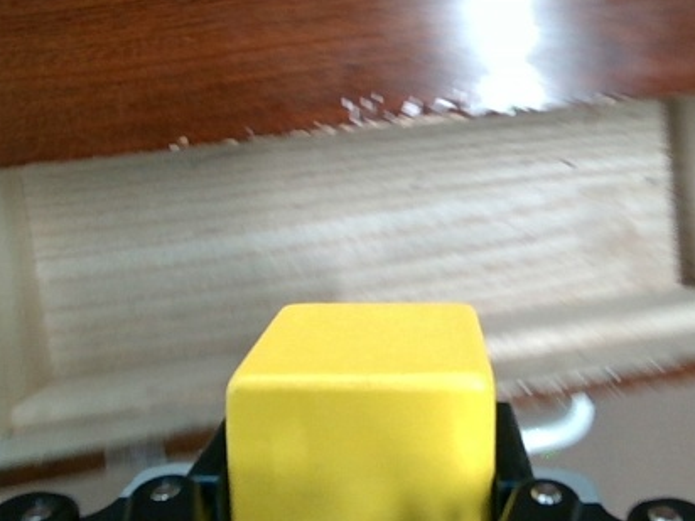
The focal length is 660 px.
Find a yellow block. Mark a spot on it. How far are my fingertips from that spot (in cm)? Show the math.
Where the fingertips would meet: at (378, 437), depth ≈ 16.4 cm
Yellow block: at (361, 403), depth ≈ 12.1 cm
Forward = object depth − fingertip depth = 12.1 − 16.4 = -4.3 cm
Right of the fingertips ≈ 0.0 cm
Down from the fingertips ≈ -2.2 cm
Distance = √(forward² + right² + down²) = √((-4.3)² + 0.0² + (-2.2)²) = 4.8 cm
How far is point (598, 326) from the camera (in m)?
0.27
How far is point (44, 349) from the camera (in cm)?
28.0
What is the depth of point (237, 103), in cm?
20.5
